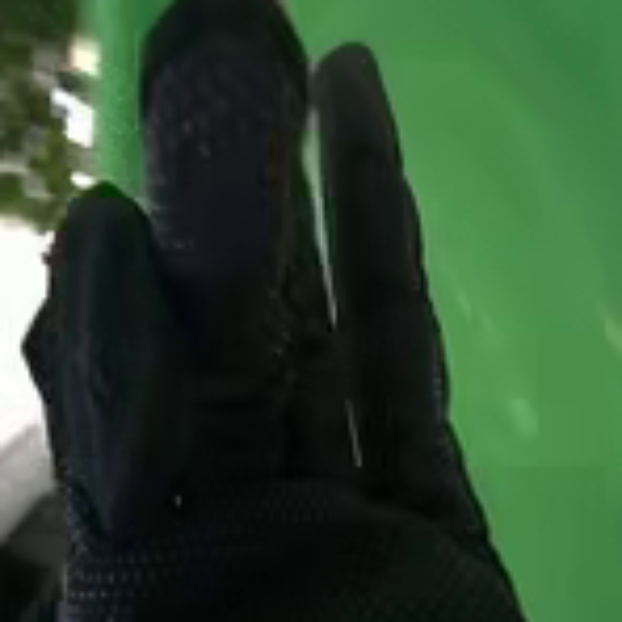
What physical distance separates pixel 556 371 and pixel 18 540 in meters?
2.971

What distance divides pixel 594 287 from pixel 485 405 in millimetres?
270

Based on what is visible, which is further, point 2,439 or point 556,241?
point 2,439

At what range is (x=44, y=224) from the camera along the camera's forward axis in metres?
2.521

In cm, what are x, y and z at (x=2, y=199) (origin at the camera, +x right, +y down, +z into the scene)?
(-167.6, -33.8, 242.0)

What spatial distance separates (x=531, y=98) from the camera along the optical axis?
1020mm

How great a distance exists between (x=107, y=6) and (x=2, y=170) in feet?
5.737

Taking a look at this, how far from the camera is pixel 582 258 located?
1071mm

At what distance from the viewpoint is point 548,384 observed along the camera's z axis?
1.127 m

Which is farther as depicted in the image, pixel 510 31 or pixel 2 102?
pixel 2 102

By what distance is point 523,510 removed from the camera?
3.909 feet

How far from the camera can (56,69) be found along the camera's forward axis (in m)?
2.417

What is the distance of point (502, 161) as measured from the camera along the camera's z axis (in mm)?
1049

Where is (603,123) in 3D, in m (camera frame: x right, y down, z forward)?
(0.604, -0.220, 1.019)

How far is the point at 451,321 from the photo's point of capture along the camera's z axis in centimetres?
112.0

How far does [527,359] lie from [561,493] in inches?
8.29

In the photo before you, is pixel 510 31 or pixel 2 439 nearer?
pixel 510 31

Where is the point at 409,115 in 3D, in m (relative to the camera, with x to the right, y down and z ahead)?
(0.216, -0.245, 1.058)

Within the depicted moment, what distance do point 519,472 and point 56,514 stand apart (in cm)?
286.4

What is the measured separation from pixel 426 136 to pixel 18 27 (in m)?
2.212

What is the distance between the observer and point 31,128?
241.8 cm
